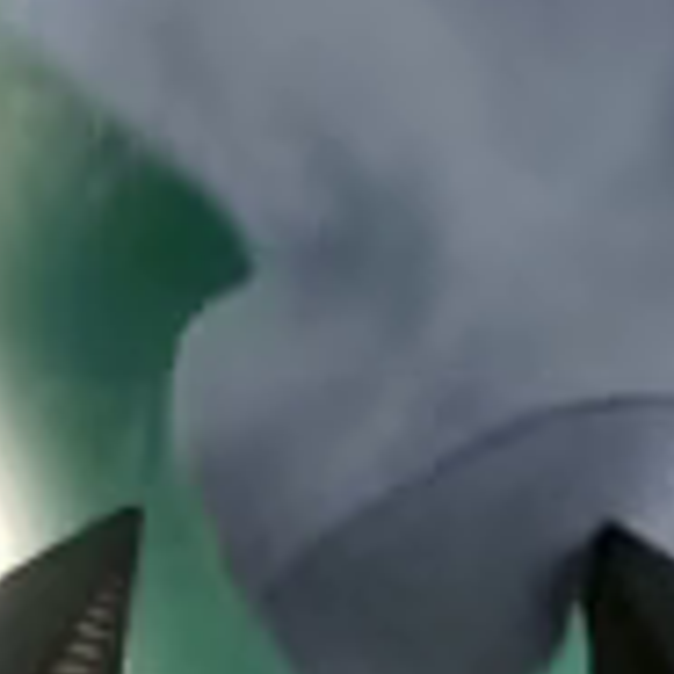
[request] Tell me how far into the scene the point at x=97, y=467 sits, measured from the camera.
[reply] 317 millimeters
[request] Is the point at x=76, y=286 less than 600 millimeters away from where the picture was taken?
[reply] yes
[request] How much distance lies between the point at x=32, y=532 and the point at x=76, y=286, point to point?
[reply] 46 millimeters
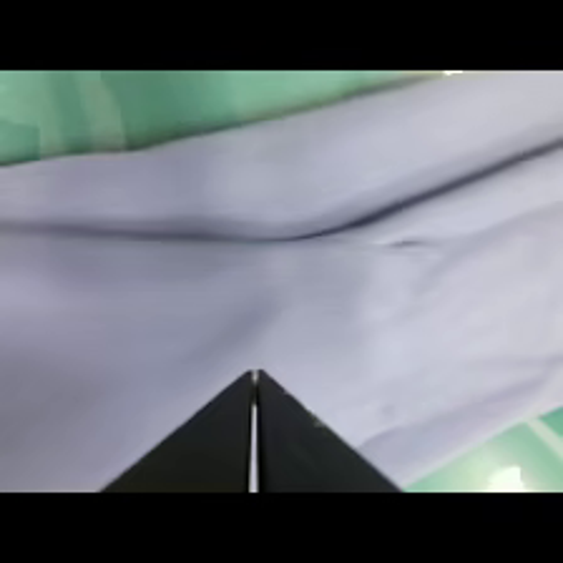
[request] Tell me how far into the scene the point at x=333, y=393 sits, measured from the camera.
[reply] 300 millimeters
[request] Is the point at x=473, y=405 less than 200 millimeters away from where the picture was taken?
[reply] no
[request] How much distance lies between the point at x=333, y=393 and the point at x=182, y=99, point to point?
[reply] 156 millimeters
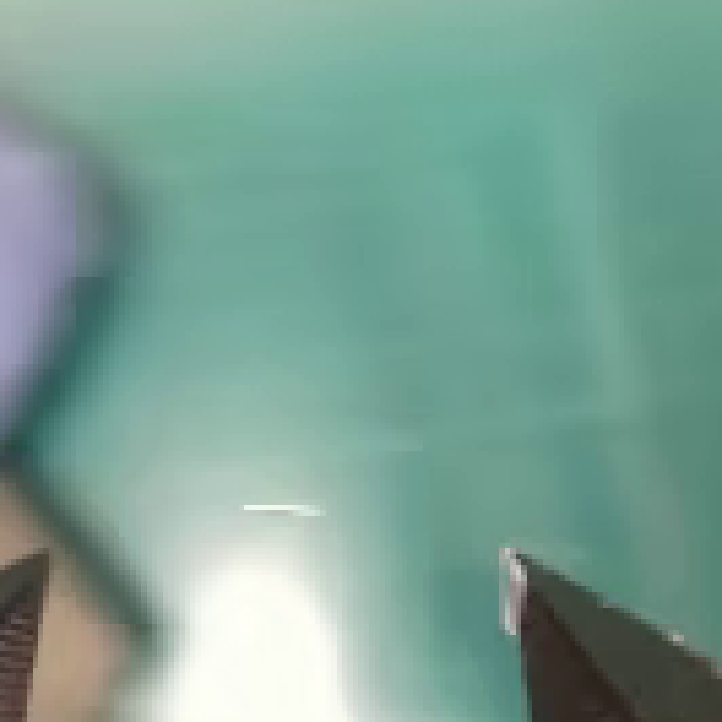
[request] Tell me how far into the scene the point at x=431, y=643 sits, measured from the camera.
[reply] 393 millimeters
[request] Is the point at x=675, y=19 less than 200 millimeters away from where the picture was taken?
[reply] no
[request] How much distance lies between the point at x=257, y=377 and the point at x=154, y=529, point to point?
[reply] 59 millimeters
